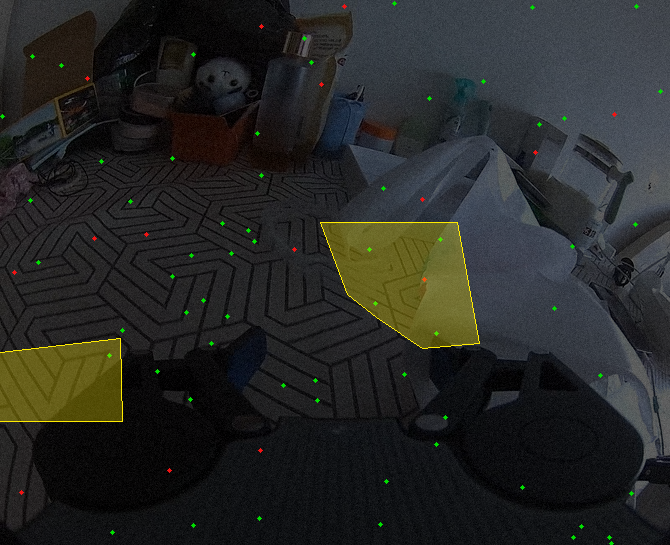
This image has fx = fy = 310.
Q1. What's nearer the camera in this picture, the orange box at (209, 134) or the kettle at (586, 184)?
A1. The orange box

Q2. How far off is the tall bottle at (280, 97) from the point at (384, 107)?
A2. 28.7 cm

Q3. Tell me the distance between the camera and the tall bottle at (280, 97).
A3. 34.4 cm

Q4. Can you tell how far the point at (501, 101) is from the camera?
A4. 55.0 cm

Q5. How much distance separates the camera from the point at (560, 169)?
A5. 58.4 cm

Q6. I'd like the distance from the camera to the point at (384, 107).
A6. 56.0 cm

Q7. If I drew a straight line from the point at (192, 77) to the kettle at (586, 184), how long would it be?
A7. 76.5 cm

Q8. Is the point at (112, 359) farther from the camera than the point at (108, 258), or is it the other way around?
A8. The point at (108, 258)

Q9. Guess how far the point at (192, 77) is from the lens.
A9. 36.6 cm

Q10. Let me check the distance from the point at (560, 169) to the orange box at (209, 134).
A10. 73.2 cm

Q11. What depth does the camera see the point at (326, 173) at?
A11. 43.4 cm

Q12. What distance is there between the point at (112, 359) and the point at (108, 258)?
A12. 9.6 cm

